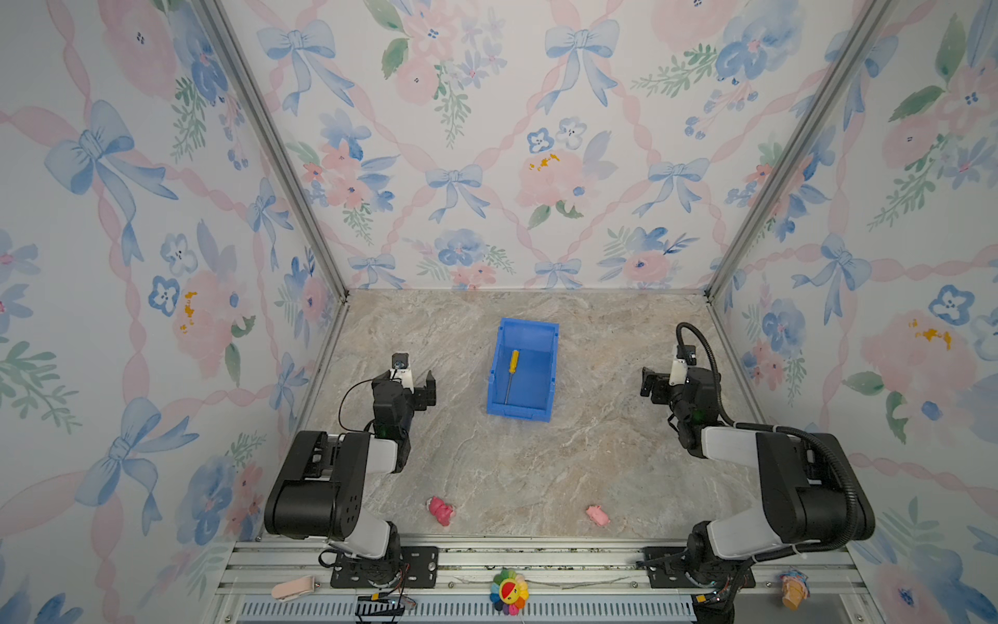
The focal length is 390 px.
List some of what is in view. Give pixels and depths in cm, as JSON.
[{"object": "magenta pink toy", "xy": [444, 513], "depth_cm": 79.1}]
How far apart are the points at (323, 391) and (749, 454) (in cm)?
93.8
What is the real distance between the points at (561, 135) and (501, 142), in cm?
14.0
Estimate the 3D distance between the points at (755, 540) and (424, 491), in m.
0.613
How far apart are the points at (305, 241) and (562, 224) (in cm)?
70.8
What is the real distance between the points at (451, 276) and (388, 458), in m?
0.680
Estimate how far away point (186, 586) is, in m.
0.666
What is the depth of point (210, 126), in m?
0.711
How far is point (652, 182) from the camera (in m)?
0.980
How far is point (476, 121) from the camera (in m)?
0.878
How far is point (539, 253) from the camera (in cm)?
115.7
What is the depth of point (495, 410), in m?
0.927
